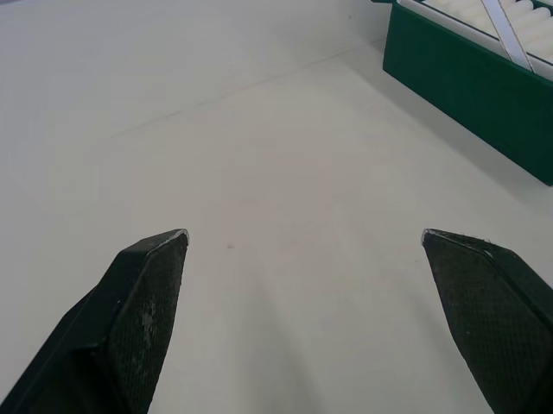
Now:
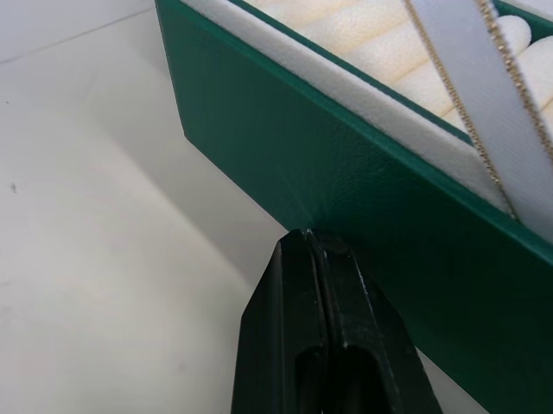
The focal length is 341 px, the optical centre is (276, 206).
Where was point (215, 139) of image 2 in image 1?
[409, 65]
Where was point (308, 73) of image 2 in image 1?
[455, 29]
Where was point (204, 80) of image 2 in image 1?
[412, 39]
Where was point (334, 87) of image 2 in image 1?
[463, 32]
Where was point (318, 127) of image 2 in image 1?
[456, 46]
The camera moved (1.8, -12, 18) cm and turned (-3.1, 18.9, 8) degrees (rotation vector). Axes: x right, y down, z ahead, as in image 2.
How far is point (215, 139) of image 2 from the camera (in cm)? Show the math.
Match in image 1: (409, 65)
Lens distortion: small
With the camera's turn undone = (409, 65) rotated by (3.1, -18.9, -8) degrees = (271, 43)
Parallax in y = 43 - 139 = -96 px
Pixels from centre = 43 - 206 = -163 px
Depth = (focal length * move down - pixels from centre * move ahead) / parallax = (341 * (-12) - (-163) * 18) / (-96) = (-4092 - (-2934)) / (-96) = -1158 / (-96) = 12.1 cm
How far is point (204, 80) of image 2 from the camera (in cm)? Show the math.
Match in image 1: (412, 39)
Lens distortion: small
With the camera's turn undone = (412, 39) rotated by (3.1, -18.9, -8) degrees = (271, 17)
Parallax in x = 271 - 204 = 67 px
Pixels from centre = 271 - 276 = -5 px
Depth = (focal length * move right - pixels from centre * move ahead) / parallax = (341 * 1.8 - (-5) * 18) / 67 = (613.8 - (-90)) / 67 = 703.8 / 67 = 10.5 cm
